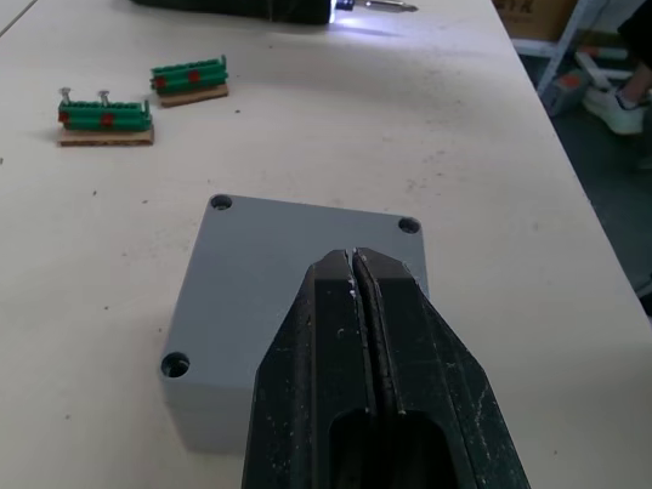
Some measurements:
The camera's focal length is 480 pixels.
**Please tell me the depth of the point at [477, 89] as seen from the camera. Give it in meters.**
0.355

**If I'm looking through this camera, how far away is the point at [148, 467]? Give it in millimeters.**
158

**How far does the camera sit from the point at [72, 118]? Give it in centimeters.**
25.1

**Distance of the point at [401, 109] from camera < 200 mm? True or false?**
False.

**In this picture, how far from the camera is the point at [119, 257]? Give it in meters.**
0.210

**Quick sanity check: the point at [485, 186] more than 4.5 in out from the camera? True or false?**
True.

